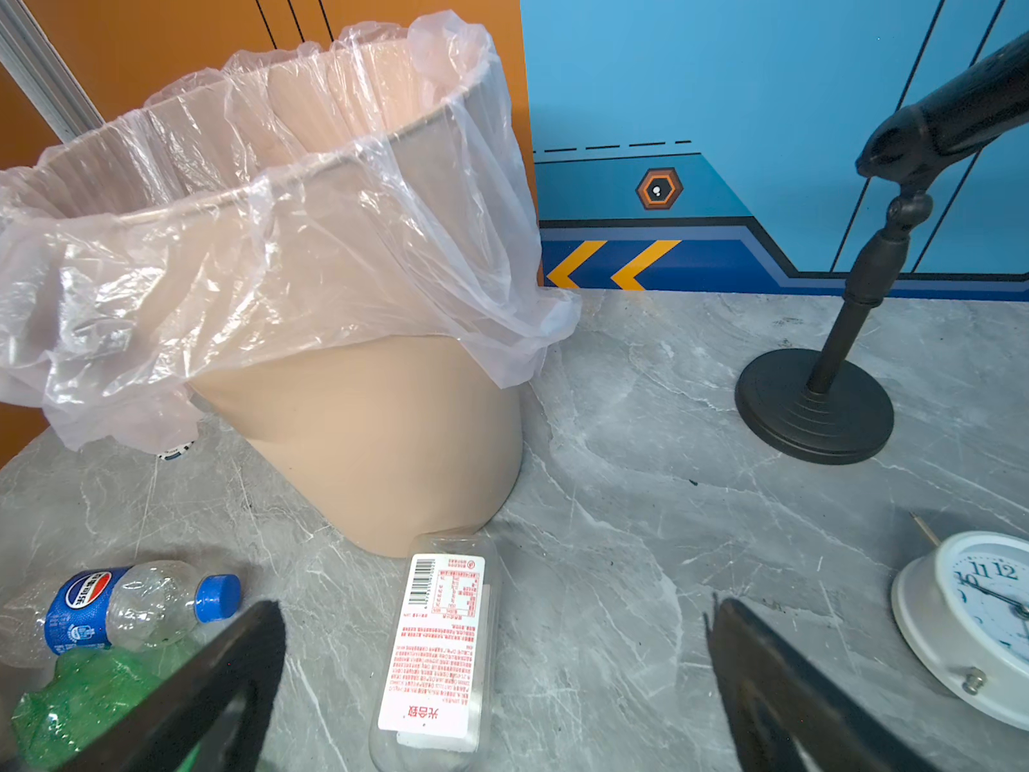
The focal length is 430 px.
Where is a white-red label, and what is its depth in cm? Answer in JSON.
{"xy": [426, 698], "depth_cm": 24.7}
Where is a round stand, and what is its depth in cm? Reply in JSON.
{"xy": [833, 427], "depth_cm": 34.8}
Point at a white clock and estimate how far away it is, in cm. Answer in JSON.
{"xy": [988, 620], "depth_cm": 23.4}
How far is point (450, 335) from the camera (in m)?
0.21
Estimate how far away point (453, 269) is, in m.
0.18
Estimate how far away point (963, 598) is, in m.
0.24
